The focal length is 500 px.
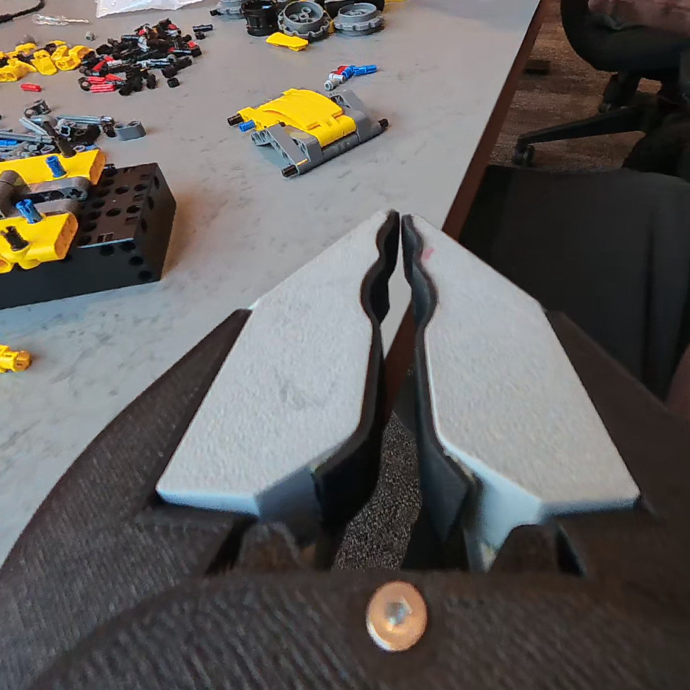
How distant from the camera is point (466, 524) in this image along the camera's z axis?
0.078 meters

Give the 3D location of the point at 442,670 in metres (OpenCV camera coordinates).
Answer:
(0.010, 0.029, 0.051)

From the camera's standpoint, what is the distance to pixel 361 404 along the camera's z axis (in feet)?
0.261

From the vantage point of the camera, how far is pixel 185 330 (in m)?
0.202

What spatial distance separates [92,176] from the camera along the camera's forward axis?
227 millimetres

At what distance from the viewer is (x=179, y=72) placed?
0.360m

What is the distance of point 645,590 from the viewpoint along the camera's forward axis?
5.7cm

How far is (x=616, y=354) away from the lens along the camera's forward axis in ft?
0.862

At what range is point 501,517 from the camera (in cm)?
7.0

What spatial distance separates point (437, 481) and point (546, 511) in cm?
1.7

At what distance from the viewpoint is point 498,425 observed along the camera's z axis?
0.074 metres

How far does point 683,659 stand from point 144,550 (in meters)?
0.057

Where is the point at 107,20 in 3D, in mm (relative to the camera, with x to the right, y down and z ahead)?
(-221, -306, 458)

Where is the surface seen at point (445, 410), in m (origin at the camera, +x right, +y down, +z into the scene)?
(0.016, 0.009, 0.077)
